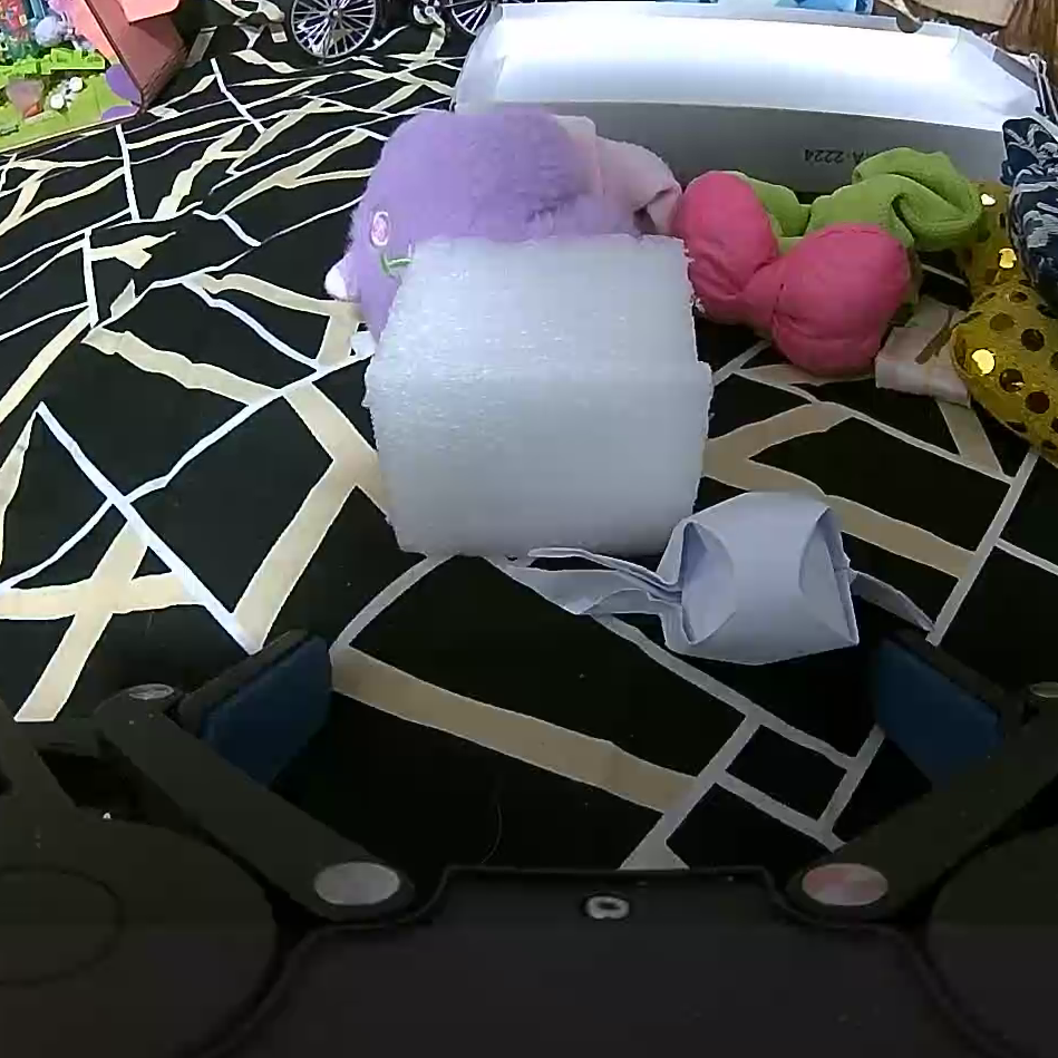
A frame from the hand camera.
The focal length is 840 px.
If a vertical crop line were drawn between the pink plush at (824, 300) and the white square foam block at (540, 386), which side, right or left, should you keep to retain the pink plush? right
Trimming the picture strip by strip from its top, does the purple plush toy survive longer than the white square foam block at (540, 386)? no
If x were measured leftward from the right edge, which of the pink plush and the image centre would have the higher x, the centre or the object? the centre
